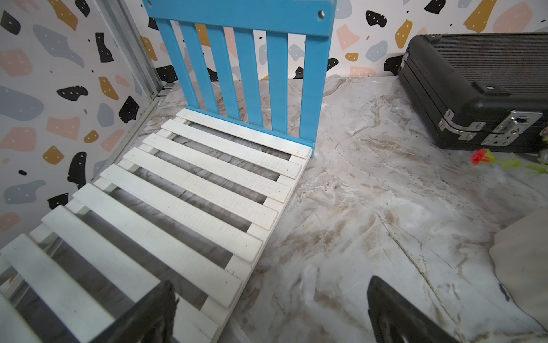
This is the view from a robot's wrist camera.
Q: How should the jaws travel relative to themselves to get to the black briefcase (cm)?
A: 22.9 cm to the right, 8.2 cm up and 17.6 cm forward in the gripper frame.
